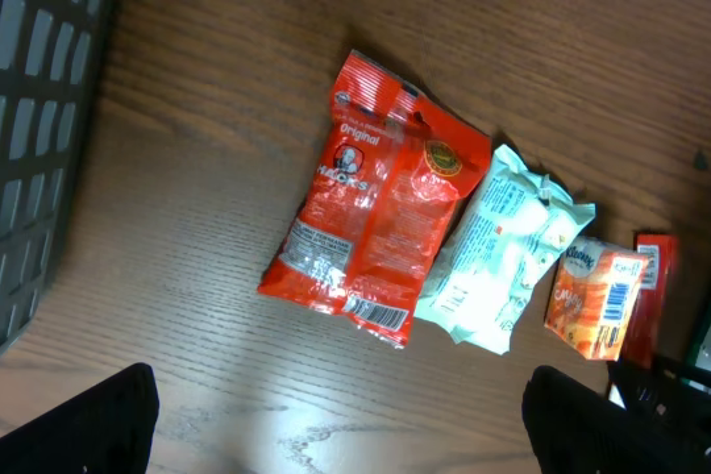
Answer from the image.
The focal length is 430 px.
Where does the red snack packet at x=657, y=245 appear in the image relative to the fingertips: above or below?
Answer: Above.
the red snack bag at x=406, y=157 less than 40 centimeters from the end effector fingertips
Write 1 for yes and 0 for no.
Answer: 1
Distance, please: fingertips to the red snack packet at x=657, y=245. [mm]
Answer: 331 millimeters.
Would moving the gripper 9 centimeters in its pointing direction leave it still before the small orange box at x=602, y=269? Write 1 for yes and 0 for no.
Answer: 1
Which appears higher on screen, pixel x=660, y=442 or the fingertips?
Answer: The fingertips.
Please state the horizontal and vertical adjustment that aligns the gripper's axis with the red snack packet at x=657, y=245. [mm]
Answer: Right: 242 millimeters / down: 74 millimeters.
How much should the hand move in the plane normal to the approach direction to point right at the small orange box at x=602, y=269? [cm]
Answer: Right: 17.0 centimeters / down: 6.5 centimeters.
